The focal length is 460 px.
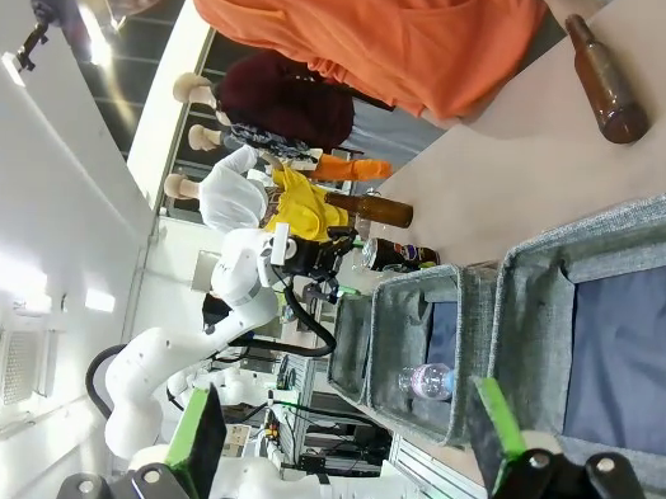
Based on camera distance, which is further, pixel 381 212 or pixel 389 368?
pixel 381 212

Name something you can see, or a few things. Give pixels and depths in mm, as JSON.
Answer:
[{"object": "Can basket", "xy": [535, 277], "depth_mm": 458}]

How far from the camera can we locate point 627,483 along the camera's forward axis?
0.253 ft

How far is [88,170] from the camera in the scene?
3295mm

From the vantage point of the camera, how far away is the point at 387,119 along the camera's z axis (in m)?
2.178

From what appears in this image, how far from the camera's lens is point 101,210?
3824 millimetres

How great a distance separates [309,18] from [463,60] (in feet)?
0.809

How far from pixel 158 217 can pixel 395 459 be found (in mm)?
5023

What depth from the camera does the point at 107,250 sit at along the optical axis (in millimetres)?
4183

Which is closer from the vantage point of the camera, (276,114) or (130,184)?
(276,114)

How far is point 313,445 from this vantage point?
2.424 meters

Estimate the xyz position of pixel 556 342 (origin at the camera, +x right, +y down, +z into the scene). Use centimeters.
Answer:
(23.7, 9.6, 44.3)

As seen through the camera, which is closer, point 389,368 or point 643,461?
point 643,461

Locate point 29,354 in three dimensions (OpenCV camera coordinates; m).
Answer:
(-2.112, 0.709, 2.659)

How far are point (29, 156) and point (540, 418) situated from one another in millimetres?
2917

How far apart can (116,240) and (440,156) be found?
4257 millimetres

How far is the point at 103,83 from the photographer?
14.983 feet

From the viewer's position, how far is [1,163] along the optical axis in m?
2.042
